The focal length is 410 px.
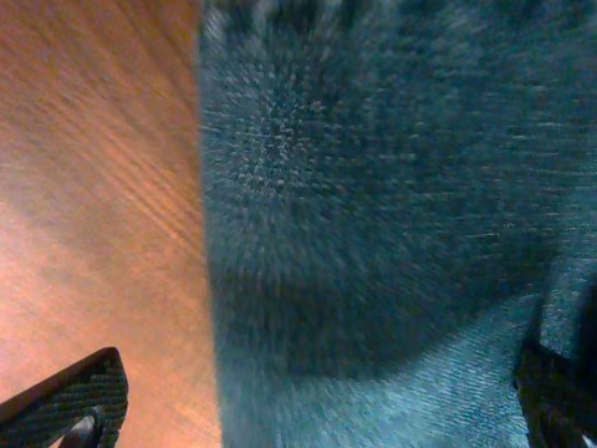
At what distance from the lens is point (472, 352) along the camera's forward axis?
126 millimetres

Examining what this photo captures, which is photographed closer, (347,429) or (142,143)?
(142,143)

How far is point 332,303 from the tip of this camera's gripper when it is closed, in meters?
0.029

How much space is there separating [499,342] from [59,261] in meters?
0.135

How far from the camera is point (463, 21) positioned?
3.96 inches

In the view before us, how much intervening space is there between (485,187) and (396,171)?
2.7 cm

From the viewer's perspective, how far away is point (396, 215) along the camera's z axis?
11.6 centimetres

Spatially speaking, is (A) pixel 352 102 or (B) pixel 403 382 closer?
(A) pixel 352 102

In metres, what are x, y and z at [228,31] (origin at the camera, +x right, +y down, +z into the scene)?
(-0.018, -0.049, 0.104)

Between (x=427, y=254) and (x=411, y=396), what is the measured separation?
0.049 meters

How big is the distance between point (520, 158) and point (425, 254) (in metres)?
0.038

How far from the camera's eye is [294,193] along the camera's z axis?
0.114 metres

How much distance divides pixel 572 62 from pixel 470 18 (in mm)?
31

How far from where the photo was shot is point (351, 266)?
0.392ft

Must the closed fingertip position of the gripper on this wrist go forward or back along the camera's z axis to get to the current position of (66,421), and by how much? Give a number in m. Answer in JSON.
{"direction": "back", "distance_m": 0.018}

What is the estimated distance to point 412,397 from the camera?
13.1 cm

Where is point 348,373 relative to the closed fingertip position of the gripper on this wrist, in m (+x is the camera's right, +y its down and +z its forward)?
(0.011, 0.014, 0.033)

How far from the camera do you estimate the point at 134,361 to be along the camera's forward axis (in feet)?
0.415

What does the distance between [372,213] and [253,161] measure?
1.44 inches

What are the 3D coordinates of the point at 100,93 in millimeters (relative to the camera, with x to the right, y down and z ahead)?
(-51, -34, 108)

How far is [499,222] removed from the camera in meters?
0.115

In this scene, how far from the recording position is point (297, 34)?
103 millimetres

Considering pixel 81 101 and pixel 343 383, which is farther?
pixel 343 383

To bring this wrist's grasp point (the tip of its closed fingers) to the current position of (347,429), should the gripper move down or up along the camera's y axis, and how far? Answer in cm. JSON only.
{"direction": "down", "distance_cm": 3.5}

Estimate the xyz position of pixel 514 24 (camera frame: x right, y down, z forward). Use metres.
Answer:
(0.056, -0.052, 0.100)
